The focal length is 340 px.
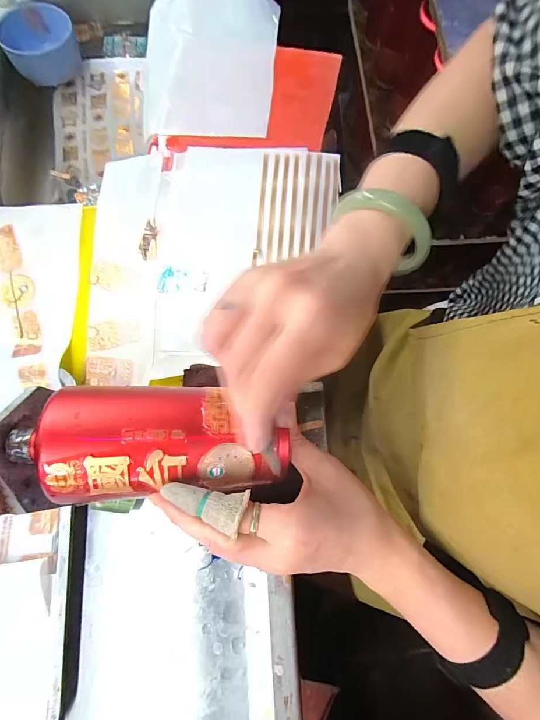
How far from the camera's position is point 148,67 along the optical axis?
0.56 metres

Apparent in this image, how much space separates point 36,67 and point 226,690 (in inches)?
34.44

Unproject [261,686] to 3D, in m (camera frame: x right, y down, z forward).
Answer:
(-0.008, 0.290, 0.278)

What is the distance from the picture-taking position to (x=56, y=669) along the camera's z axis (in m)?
0.28

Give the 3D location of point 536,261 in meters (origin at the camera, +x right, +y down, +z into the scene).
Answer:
(0.202, -0.073, 0.264)

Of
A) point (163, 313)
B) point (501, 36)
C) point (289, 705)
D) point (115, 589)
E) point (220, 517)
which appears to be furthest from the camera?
point (163, 313)

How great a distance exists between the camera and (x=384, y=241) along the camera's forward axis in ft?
0.76

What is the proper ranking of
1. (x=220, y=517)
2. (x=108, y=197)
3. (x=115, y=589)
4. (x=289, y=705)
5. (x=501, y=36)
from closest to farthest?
(x=220, y=517)
(x=501, y=36)
(x=289, y=705)
(x=115, y=589)
(x=108, y=197)

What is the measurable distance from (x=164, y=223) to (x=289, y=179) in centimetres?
16.3

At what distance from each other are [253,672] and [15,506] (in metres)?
0.25

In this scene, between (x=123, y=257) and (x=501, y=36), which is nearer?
(x=501, y=36)

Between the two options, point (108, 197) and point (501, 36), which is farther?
point (108, 197)

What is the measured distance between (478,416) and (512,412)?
2.1 centimetres

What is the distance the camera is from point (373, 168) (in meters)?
0.27

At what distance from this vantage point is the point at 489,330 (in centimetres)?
20.9

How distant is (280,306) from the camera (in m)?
0.18

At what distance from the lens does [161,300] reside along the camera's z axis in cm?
39.2

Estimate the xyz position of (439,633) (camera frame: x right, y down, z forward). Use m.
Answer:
(0.119, 0.194, 0.224)

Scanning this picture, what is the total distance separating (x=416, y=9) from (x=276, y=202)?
1.542ft

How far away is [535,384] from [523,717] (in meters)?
0.24

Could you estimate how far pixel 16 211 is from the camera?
42.7 centimetres

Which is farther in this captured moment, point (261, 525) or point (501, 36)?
point (501, 36)

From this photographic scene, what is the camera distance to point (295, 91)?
0.47m
